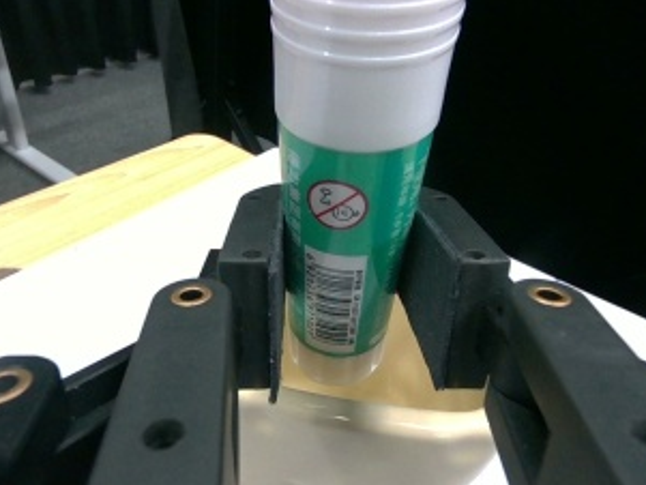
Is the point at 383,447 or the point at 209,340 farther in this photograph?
the point at 383,447

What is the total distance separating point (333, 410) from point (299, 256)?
32 millimetres

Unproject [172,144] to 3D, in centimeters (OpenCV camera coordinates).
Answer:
(-14.5, -9.4, 44.2)

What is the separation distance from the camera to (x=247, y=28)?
3.909 ft

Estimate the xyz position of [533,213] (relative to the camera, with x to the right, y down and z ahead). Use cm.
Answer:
(31.0, -4.3, 69.5)

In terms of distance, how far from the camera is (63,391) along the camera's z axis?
0.062m

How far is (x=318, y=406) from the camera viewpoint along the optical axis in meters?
0.090

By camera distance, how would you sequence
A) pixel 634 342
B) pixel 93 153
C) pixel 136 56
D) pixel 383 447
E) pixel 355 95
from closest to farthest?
pixel 355 95, pixel 383 447, pixel 634 342, pixel 93 153, pixel 136 56

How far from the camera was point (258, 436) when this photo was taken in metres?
0.095

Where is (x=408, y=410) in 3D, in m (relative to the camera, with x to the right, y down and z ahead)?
(0.017, 0.034, 0.093)

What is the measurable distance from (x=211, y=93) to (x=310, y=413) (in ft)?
4.339

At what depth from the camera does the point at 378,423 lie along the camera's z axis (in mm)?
90

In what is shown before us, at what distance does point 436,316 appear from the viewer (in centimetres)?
9.0

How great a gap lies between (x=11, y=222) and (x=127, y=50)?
225.6cm

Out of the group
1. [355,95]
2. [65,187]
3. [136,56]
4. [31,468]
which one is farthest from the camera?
[136,56]

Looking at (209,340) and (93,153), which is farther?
(93,153)

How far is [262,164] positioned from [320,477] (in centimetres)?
33.1

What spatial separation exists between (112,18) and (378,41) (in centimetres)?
246.8

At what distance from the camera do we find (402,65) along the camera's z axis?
0.069 meters

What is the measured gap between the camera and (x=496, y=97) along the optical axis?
66.7cm

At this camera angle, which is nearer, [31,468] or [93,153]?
[31,468]

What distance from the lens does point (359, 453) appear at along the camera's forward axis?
0.311 ft

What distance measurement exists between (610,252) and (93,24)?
2.213 m
